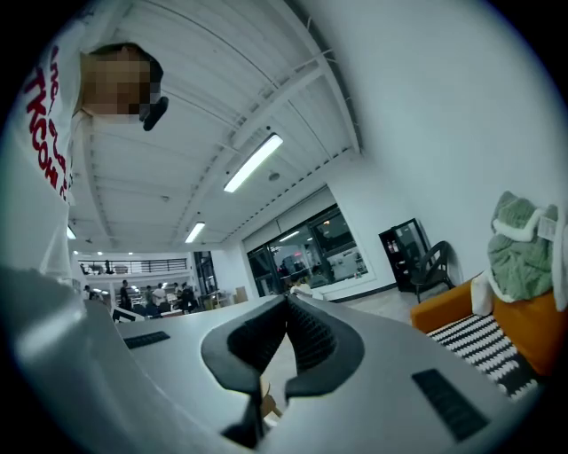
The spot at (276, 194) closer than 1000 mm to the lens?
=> Nope.
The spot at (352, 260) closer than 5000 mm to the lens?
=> Yep.
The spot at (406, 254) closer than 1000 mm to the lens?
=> Nope.
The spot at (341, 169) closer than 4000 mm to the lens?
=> Yep.
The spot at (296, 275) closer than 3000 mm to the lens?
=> Nope.
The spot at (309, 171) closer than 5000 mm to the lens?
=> Yep.
